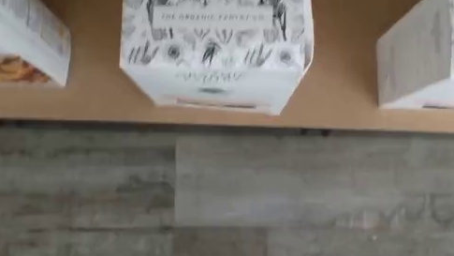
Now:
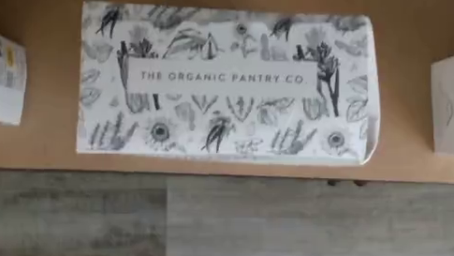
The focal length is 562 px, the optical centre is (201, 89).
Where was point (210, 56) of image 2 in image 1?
[205, 4]
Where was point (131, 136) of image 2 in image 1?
[155, 55]
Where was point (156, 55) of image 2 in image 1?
[172, 4]
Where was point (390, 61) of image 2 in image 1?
[346, 38]
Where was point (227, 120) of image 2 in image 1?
[216, 44]
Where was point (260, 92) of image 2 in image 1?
[237, 26]
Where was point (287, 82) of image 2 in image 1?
[254, 19]
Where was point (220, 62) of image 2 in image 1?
[211, 7]
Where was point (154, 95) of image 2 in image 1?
[170, 29]
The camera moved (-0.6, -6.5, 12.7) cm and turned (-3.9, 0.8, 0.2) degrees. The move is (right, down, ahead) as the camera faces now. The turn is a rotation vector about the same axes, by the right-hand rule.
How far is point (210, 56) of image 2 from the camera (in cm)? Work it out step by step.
Match in image 1: (205, 4)
Lens distortion: small
With the camera's turn undone = (205, 4) rotated by (3.9, -0.8, -0.2) degrees = (197, -36)
Parallax in y = -36 − 56 = -92 px
Pixels from centre = -36 − 89 = -125 px
Depth = (focal length × move down − pixels from centre × move ahead) / parallax = (562 × (-6.5) − (-125) × 12.7) / (-92) = (-3653 − (-1587.5)) / (-92) = -2065.5 / (-92) = 22.5 cm
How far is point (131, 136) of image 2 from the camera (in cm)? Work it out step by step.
Match in image 1: (155, 55)
Lens distortion: small
With the camera's turn undone = (155, 55) rotated by (3.9, -0.8, -0.2) degrees = (147, 16)
Parallax in y = 16 − 136 = -120 px
Pixels from centre = 16 − 89 = -73 px
Depth = (focal length × move down − pixels from centre × move ahead) / parallax = (562 × (-6.5) − (-73) × 12.7) / (-120) = (-3653 − (-927.1)) / (-120) = -2725.9 / (-120) = 22.7 cm
